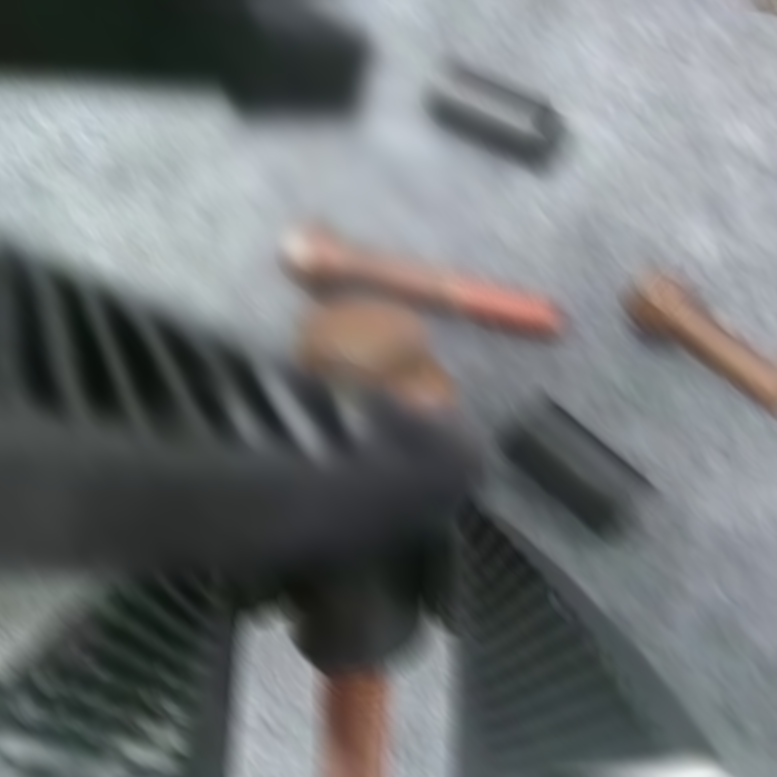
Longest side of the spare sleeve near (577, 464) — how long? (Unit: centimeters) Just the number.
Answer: 3.4
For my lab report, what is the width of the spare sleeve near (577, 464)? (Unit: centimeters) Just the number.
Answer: 1.8
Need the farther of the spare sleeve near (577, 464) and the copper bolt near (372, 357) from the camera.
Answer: spare sleeve
